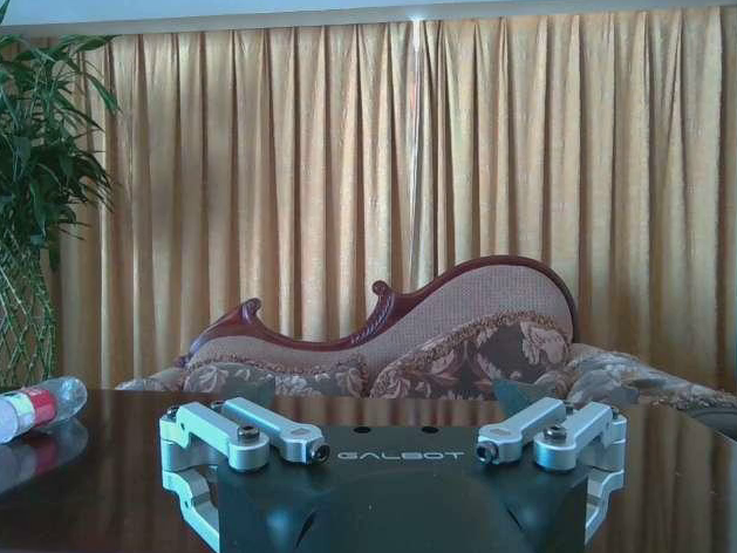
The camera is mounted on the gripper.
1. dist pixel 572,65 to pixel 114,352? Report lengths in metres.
2.99
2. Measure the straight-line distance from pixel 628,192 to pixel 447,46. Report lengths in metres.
1.25
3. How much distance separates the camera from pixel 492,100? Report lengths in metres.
2.48
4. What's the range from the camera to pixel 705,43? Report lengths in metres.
2.40
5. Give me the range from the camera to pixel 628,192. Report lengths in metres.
2.44
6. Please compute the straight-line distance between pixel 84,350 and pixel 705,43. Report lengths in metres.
3.78
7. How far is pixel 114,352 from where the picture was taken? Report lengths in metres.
2.60
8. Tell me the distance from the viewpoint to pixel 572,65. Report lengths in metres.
2.44
